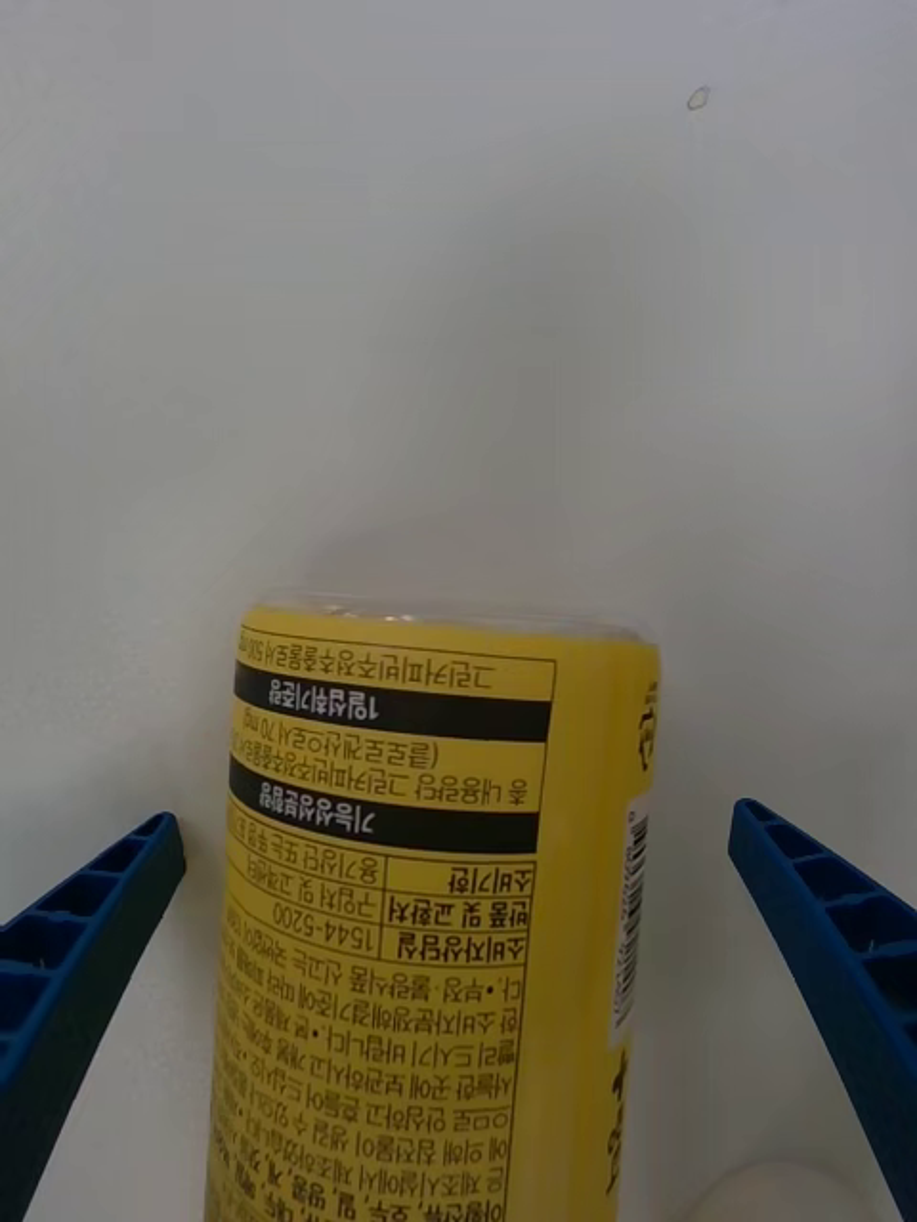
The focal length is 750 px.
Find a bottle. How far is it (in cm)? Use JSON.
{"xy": [432, 917], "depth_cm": 8.7}
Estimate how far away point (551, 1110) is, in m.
0.09
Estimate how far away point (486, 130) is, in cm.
15.1
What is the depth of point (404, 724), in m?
0.09
